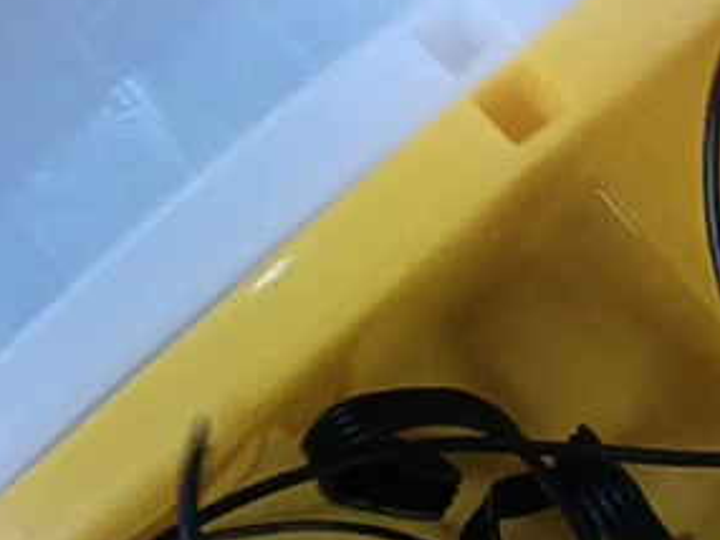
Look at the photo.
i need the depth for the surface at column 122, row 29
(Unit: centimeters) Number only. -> 16.9
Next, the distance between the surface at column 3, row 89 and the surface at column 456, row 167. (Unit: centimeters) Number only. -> 12.4
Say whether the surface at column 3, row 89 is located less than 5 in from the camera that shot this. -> no
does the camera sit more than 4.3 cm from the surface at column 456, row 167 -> yes
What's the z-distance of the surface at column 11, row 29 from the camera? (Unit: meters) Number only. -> 0.170
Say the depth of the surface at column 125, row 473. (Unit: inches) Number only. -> 3.1
